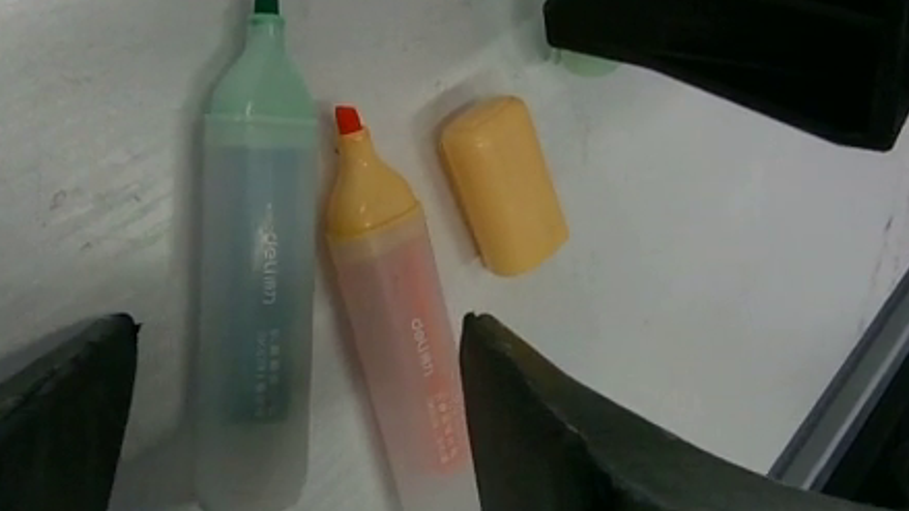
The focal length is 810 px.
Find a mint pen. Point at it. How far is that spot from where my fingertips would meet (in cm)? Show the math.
Where the fingertips would meet: at (305, 332), depth ≈ 14.8 cm
Mint pen: at (261, 125), depth ≈ 15.4 cm
Forward = object depth − fingertip depth = 15.4 − 14.8 = 0.6 cm
Right of the fingertips ≈ -0.9 cm
Down from the fingertips ≈ -3.9 cm
Straight-line distance = √(forward² + right² + down²) = √(0.6² + (-0.9)² + (-3.9)²) = 4.0 cm
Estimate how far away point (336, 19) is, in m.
0.178
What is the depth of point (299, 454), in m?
0.161
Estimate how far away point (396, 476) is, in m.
0.190
